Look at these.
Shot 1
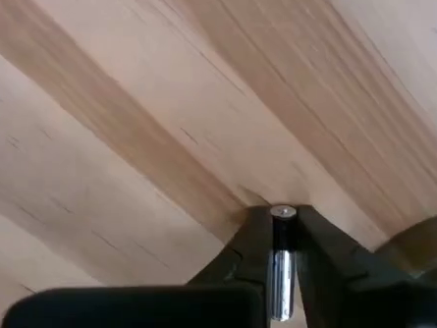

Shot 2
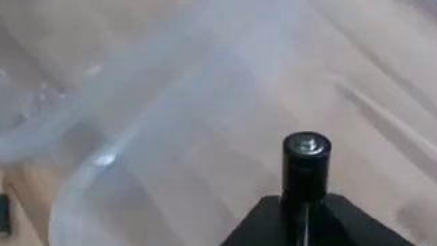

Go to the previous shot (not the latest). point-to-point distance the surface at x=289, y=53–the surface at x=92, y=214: 0.079 metres.
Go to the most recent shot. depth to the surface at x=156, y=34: 0.441 metres.
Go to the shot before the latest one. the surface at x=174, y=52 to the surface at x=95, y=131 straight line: 0.033 metres.
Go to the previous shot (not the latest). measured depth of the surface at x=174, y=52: 0.090 metres.
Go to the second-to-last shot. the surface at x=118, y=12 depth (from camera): 0.087 metres.
